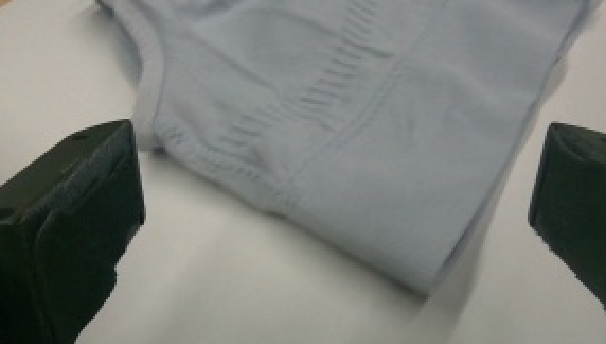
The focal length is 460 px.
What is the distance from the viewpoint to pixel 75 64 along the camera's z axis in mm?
285

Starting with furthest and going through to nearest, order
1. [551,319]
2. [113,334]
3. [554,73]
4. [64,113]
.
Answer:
[64,113], [554,73], [113,334], [551,319]

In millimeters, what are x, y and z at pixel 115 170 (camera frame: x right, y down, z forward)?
(-36, 0, 87)

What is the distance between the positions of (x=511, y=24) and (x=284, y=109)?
114 millimetres

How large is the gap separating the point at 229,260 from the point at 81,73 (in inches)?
7.10

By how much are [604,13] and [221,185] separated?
196mm

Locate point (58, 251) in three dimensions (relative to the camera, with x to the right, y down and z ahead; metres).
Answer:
(-0.037, 0.012, 0.070)

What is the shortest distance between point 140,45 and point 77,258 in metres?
0.172

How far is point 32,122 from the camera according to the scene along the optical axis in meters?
0.250

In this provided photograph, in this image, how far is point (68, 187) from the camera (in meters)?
0.074

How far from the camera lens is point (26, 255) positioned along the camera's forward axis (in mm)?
65

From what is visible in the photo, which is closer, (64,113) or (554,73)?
(554,73)

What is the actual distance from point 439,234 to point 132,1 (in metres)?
0.196

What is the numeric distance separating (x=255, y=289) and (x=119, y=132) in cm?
8.2

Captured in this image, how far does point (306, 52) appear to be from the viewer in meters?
0.212

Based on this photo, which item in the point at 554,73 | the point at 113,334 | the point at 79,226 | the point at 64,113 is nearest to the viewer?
the point at 79,226

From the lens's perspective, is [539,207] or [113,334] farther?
[113,334]

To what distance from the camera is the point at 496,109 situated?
0.608ft

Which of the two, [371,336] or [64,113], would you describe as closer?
[371,336]

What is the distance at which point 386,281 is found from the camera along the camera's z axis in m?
0.147

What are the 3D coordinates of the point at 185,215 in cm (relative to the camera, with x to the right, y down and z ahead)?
(-4.7, 1.7, 18.3)

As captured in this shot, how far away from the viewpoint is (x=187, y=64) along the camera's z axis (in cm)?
21.0

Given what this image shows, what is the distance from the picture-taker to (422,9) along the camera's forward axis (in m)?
0.219
